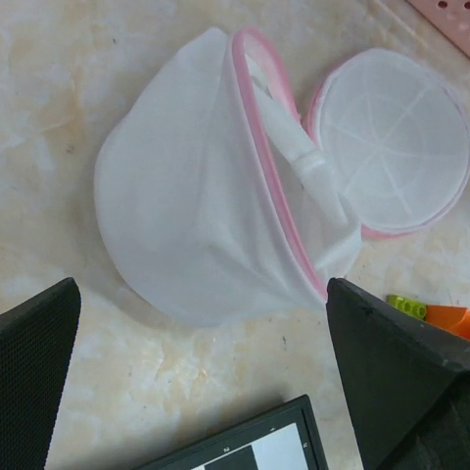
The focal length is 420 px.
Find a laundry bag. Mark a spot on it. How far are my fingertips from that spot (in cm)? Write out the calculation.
Where the fingertips would meet: pixel (203, 290), depth ≈ 14.9 cm
Laundry bag: pixel (229, 225), depth ≈ 19.7 cm
Ahead = object depth − fingertip depth = 19.7 − 14.9 = 4.8 cm
Right of the fingertips ≈ 1.2 cm
Down from the fingertips ≈ -2.4 cm
Distance = √(ahead² + right² + down²) = √(4.8² + 1.2² + (-2.4)²) = 5.5 cm
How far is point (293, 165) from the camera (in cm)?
26.6
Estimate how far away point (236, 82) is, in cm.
20.1
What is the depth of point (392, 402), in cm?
9.7
